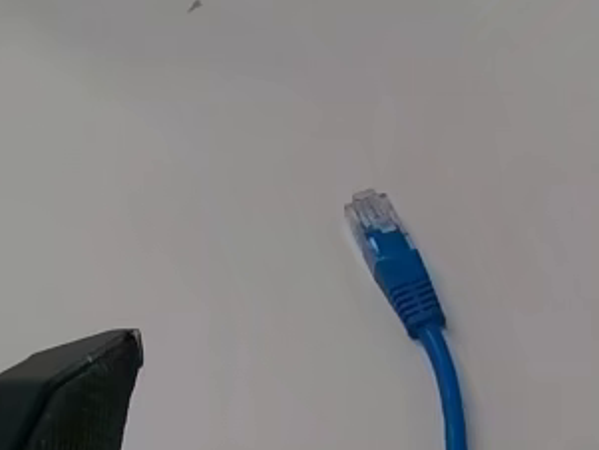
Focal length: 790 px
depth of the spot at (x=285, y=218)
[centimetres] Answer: approx. 20.5 cm
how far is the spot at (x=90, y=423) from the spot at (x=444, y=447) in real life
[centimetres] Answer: approx. 9.3 cm
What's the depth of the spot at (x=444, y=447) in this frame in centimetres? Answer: approx. 15.6 cm
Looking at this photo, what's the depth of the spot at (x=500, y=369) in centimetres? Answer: approx. 16.8 cm
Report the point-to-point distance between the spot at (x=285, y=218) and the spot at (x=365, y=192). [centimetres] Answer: approx. 2.2 cm
